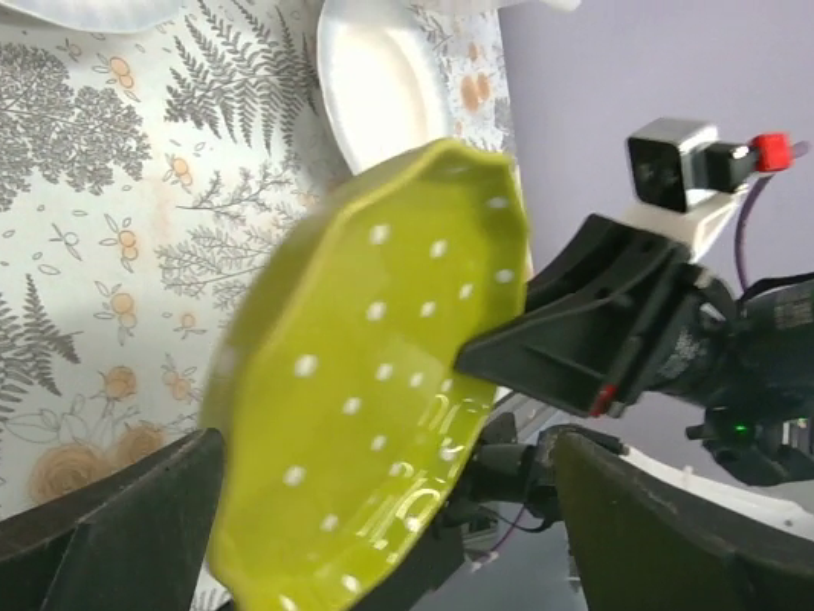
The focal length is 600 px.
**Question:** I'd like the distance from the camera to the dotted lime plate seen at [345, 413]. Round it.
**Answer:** 24 centimetres

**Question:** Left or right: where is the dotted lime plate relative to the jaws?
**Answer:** left

